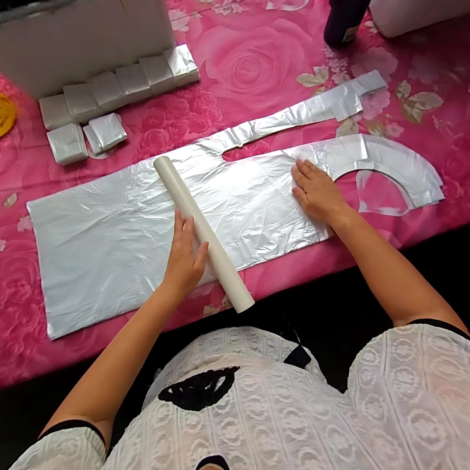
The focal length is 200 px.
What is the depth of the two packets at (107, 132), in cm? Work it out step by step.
Endpoints: (87, 140), (122, 126)
True size ≈ 9.2 cm
Apparent size = √((122 - 87)² + (140 - 126)²) = 38 px
Distance from the camera = focal length × true size / apparent size = 200 × 9.2 / 38 = 48.4 cm
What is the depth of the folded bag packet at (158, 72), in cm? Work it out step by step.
Endpoints: (151, 56), (166, 92)
True size ≈ 9.7 cm
Apparent size = √((166 - 151)² + (92 - 56)²) = 39 px
Distance from the camera = focal length × true size / apparent size = 200 × 9.7 / 39 = 49.7 cm
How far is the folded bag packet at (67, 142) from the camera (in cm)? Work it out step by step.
Endpoints: (63, 126), (74, 162)
True size ≈ 9.1 cm
Apparent size = √((74 - 63)² + (162 - 126)²) = 38 px
Distance from the camera = focal length × true size / apparent size = 200 × 9.1 / 38 = 47.9 cm
